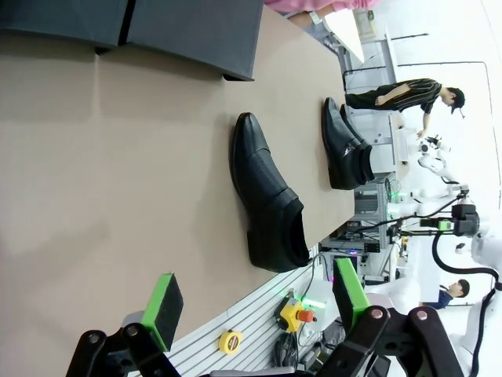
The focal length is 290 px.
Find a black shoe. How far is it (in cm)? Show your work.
Position in the image: (276, 239)
Edge pixels: (249, 113), (285, 271)
Span in the image = sqrt((285 - 249)^2 + (271 - 113)^2) = 162 px
Real span: about 26.3 cm
Distance = focal length * real span / span in the image = 290 * 26.3 / 162 = 47.1 cm
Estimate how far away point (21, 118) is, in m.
0.202
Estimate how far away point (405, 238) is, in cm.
261.7
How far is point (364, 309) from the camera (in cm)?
9.8
